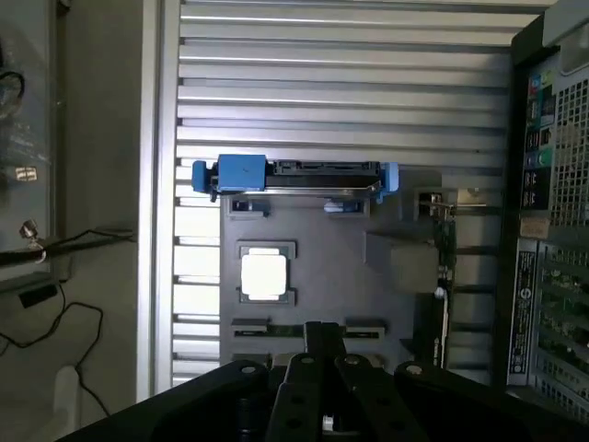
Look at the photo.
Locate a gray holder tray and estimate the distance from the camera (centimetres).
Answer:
<321, 249>, 36 cm
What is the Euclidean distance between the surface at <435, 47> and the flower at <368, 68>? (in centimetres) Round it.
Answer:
can't see any flower
